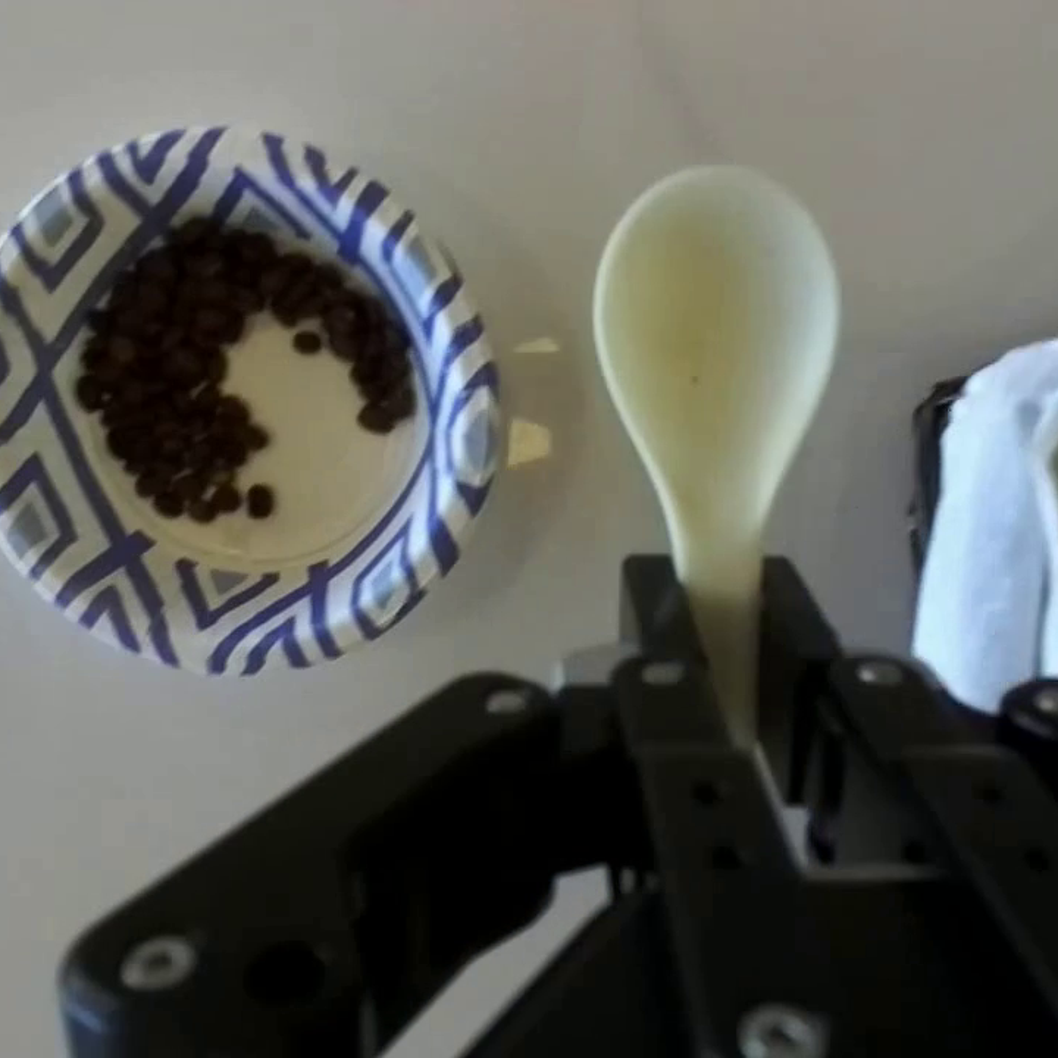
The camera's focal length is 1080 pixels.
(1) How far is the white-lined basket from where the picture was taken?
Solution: 23.3 cm
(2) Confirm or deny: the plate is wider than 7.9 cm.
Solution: yep
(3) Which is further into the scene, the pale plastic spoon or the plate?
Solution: the plate
